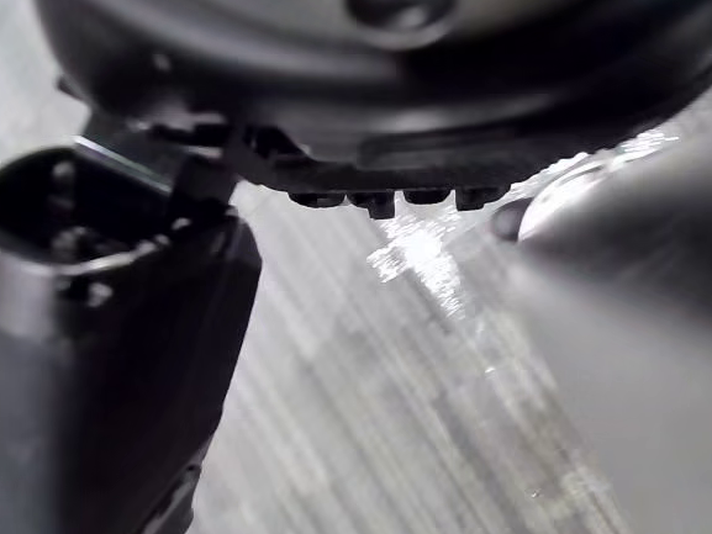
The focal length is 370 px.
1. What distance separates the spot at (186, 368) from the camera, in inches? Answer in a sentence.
The depth of the spot at (186, 368) is 2.6 inches.
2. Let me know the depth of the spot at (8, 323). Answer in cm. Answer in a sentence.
Measured from the camera, the spot at (8, 323) is 4.4 centimeters away.
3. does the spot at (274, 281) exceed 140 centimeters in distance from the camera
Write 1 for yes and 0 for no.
0
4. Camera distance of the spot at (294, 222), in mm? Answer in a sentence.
Relative to the camera, the spot at (294, 222) sits at a depth of 677 millimeters.
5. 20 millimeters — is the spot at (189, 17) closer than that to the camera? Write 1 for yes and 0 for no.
0
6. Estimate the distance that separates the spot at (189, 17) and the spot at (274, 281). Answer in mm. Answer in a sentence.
The real-world distance between the spot at (189, 17) and the spot at (274, 281) is approximately 680 millimeters.
